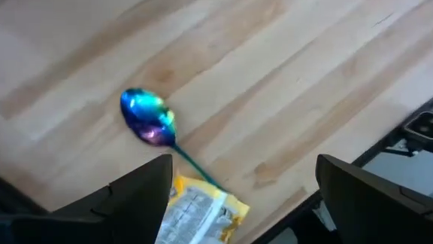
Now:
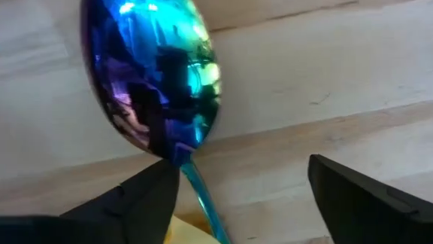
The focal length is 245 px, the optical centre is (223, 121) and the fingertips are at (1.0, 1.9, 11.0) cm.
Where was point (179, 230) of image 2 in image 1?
[187, 179]
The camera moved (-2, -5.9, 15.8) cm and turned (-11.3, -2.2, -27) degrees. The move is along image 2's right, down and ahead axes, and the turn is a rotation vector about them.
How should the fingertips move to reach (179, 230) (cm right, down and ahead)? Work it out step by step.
In image 1: (187, 179)
Lens distortion: small
Without the rotation = (187, 179) rotated by (11.3, 2.2, 27) degrees = (186, 111)
Shift in y = 111 - 230 = -119 px
Pixels from centre = 111 - 121 = -10 px
Depth = (focal length · move down - pixels from centre · move ahead) / shift = (245 · (-5.9) - (-10) · 15.8) / (-119) = (-1445.5 - (-158)) / (-119) = -1287.5 / (-119) = 10.8 cm
Right of the camera = (x - centre x) · depth / focal length = (179 - 223) · 10.8 / 245 = -1.9 cm
Down from the camera = (y - centre y) · depth / focal length = (230 - 121) · 10.8 / 245 = 4.8 cm
Offset = (right, down, depth) - fingertips = (-1.9, 4.8, 10.8) - (1.0, 1.9, 11.0) = (-2.9, 2.9, -0.2) cm
If I closed now, would that point be between the fingertips? no
